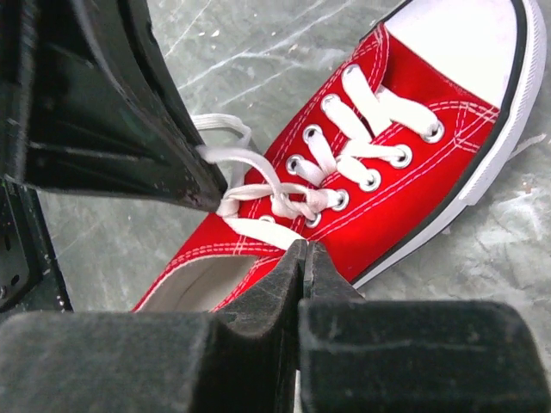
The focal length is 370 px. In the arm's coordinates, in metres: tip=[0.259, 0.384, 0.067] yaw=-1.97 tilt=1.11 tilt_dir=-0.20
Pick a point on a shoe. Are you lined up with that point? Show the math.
Shoe: at (386, 155)
Where the gripper would land, going straight down: (354, 259)
Gap right in the image: about 0.030 m
Gap up in the image: about 0.039 m
Image right, in the arm's axes = (cos(yaw), sin(yaw)) = (cos(-1.97), sin(-1.97)) = (-0.389, -0.921)
Image up, in the arm's axes = (-sin(yaw), cos(yaw)) = (0.921, -0.389)
Move = gap right * image right + gap up * image up = 0.030 * (-0.389, -0.921) + 0.039 * (0.921, -0.389) = (0.024, -0.043) m
Target = tip + move = (0.259, 0.384) + (0.024, -0.043) = (0.283, 0.341) m
Length of the move = sqrt(0.024^2 + (-0.043)^2) = 0.049 m
Lined up (within 0.02 m)? 0.049 >= 0.02, so no
